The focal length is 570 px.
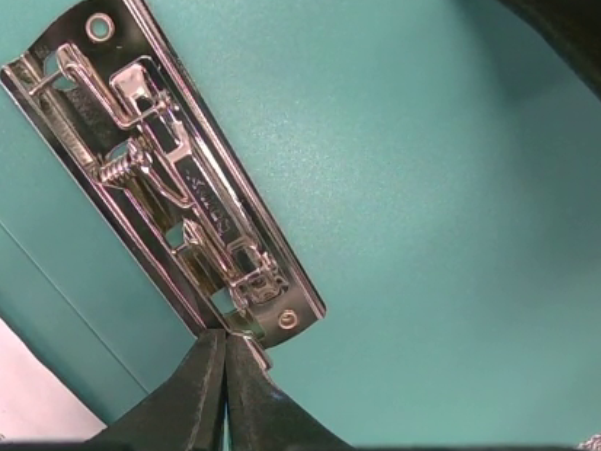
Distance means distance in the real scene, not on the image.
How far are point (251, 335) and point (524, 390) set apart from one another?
10.1cm

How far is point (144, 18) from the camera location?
4.87 inches

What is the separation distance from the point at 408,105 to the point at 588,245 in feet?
0.250

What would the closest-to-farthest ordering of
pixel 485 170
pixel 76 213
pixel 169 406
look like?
pixel 169 406, pixel 76 213, pixel 485 170

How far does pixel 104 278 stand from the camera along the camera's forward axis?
0.141 metres

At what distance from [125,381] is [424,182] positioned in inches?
3.85

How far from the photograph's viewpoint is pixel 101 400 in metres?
0.152

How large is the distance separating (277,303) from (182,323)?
0.086ft

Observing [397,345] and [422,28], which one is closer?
[422,28]

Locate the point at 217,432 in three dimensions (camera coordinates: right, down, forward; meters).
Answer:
(-0.012, 0.030, 0.081)

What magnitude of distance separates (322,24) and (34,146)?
72mm

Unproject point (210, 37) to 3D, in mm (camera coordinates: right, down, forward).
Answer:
(-20, -42, 130)

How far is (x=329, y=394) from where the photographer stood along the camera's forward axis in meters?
0.173

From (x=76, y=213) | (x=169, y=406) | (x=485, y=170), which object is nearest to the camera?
(x=169, y=406)

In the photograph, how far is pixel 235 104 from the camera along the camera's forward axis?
137 millimetres

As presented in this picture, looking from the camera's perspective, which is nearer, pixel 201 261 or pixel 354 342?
pixel 201 261

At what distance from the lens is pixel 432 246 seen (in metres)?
0.166

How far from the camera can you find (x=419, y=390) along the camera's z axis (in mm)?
183

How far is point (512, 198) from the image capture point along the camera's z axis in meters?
0.168

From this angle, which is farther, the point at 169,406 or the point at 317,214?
the point at 317,214

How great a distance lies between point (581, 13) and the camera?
0.349ft

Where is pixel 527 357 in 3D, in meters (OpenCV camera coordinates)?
(0.073, 0.043, 0.190)

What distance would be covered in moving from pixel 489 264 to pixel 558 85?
0.051 m
